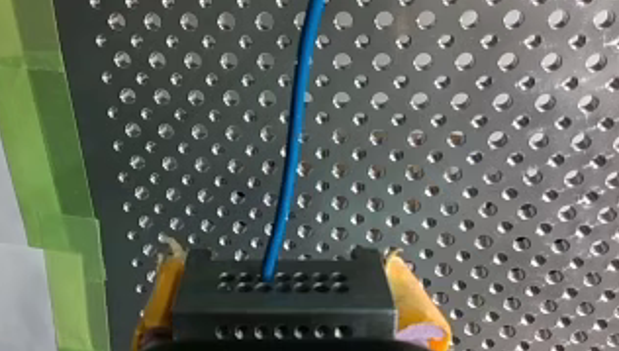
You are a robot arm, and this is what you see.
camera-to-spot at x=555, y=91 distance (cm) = 30
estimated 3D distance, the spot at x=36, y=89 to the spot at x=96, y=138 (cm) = 4
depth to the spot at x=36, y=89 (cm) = 33
